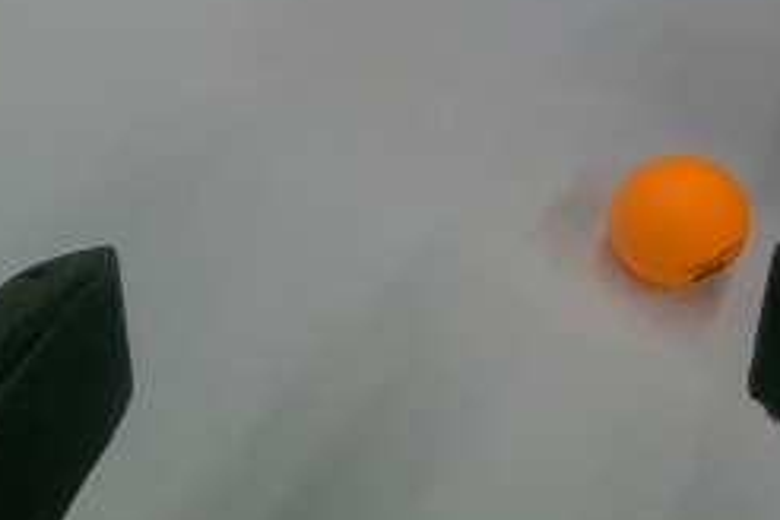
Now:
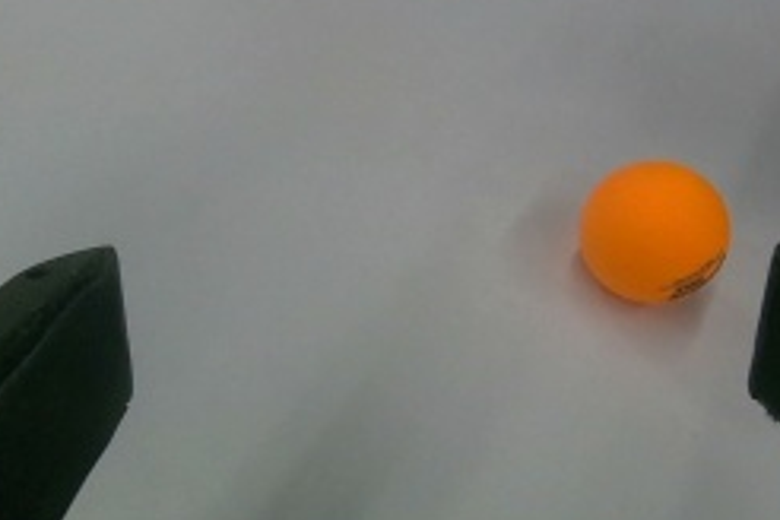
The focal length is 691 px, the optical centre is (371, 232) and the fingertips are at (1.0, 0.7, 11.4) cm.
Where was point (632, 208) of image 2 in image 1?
[658, 197]
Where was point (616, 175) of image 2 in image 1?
[643, 168]
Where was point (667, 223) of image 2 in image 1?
[690, 212]
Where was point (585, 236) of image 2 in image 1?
[612, 223]
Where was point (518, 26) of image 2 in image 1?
[542, 27]
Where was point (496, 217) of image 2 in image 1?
[525, 206]
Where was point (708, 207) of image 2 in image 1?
[729, 198]
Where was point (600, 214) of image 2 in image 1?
[627, 203]
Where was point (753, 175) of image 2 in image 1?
[769, 172]
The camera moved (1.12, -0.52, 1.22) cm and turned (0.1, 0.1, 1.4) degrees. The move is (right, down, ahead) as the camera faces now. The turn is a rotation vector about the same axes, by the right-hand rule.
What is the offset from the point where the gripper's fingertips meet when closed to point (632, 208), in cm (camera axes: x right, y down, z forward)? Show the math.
In image 1: (658, 197)
Lens distortion: small
Corrected for the turn = (658, 197) rotated by (-0.1, -0.1, -1.4) degrees = (656, 191)
Disparity in x = 656 - 632 = 24 px
Pixels from centre = 656 - 371 = 285 px
Depth = (focal length * move right - pixels from centre * move ahead) / disparity = (691 * 1.12 - 285 * 1.22) / 24 = (773.92 - 347.7) / 24 = 426.22 / 24 = 17.8 cm
Right of the camera = (x - centre x) * depth / focal length = (632 - 371) * 17.8 / 691 = 6.7 cm
Down from the camera = (y - centre y) * depth / focal length = (208 - 232) * 17.8 / 691 = -0.6 cm
From the fingertips = (right, down, depth) - fingertips = (6.7, -0.6, 17.8) - (1.0, 0.7, 11.4) = (5.7, -1.3, 6.4) cm
If I closed now, would that point be between the fingertips? no
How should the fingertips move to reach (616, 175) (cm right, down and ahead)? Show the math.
In image 1: (643, 168)
Lens distortion: small
Corrected for the turn = (643, 168) rotated by (-0.1, -0.1, -1.4) degrees = (640, 163)
Disparity in x = 640 - 616 = 24 px
Pixels from centre = 640 - 371 = 269 px
Depth = (focal length * move right - pixels from centre * move ahead) / disparity = (691 * 1.12 - 269 * 1.22) / 24 = (773.92 - 328.18) / 24 = 445.74 / 24 = 18.6 cm
Right of the camera = (x - centre x) * depth / focal length = (616 - 371) * 18.6 / 691 = 6.6 cm
Down from the camera = (y - centre y) * depth / focal length = (175 - 232) * 18.6 / 691 = -1.5 cm
From the fingertips = (right, down, depth) - fingertips = (6.6, -1.5, 18.6) - (1.0, 0.7, 11.4) = (5.6, -2.2, 7.2) cm
If I closed now, would that point be between the fingertips? no
